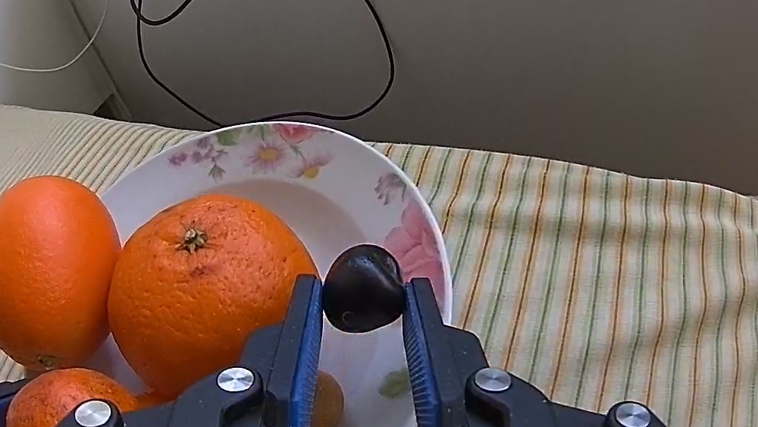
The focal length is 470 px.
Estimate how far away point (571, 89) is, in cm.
36.8
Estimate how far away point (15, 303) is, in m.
0.12
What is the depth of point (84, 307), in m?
0.13
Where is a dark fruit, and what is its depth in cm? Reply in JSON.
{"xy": [362, 298], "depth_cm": 11.0}
